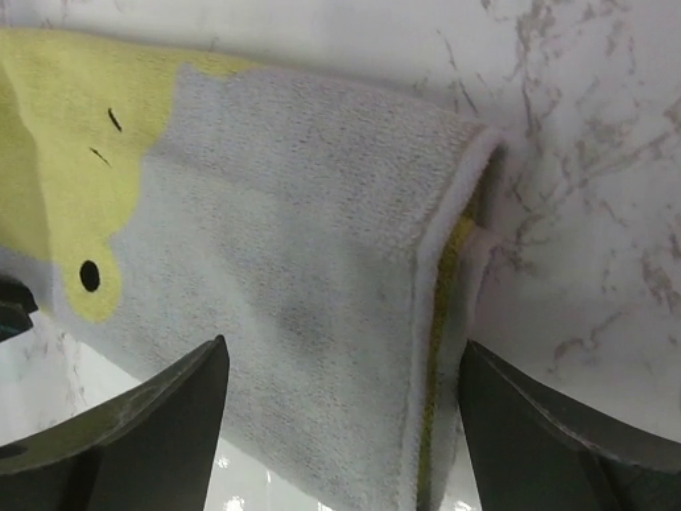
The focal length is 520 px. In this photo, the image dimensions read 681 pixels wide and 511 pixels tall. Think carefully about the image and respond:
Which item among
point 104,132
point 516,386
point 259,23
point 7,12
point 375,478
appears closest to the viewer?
point 516,386

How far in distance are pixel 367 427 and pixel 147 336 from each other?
0.107 metres

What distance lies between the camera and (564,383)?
0.444ft

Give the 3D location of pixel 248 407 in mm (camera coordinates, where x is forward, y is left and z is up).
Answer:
(177, 32, -53)

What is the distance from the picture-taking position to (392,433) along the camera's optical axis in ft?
0.468

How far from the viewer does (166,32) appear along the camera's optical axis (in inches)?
7.68

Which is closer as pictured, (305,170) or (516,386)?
(516,386)

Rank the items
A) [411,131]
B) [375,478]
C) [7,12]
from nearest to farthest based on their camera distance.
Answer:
1. [411,131]
2. [375,478]
3. [7,12]

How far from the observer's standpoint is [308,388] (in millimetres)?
160

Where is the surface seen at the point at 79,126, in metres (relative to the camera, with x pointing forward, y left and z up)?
(0.204, 0.102, 0.050)

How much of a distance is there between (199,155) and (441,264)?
0.289 ft

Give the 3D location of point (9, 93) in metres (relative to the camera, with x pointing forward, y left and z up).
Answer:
(0.229, 0.145, 0.071)

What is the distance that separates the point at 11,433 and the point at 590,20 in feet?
1.447

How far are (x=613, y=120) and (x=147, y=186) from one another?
0.150 meters

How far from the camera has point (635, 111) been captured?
0.115 m

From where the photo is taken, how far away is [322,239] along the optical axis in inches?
5.73

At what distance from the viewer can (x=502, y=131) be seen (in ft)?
0.435

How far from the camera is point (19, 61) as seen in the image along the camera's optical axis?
21.8cm

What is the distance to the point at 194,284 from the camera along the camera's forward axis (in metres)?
0.185

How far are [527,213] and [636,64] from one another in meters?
0.040

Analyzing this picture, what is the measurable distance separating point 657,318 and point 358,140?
0.085 m

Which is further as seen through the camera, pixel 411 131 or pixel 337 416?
pixel 337 416

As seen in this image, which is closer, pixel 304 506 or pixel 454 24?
pixel 454 24
